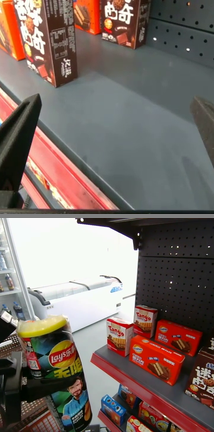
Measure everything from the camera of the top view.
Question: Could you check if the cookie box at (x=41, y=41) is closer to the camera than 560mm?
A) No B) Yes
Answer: B) Yes

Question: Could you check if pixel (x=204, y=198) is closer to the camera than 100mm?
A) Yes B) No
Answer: B) No

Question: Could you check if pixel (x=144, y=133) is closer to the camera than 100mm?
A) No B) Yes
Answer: A) No

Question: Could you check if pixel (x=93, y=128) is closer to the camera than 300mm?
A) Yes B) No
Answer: A) Yes

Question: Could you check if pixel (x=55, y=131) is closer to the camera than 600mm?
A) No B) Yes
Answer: B) Yes

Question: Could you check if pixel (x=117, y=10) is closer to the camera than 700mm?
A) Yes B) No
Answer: A) Yes

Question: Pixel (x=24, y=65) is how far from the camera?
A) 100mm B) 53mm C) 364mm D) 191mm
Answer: C) 364mm

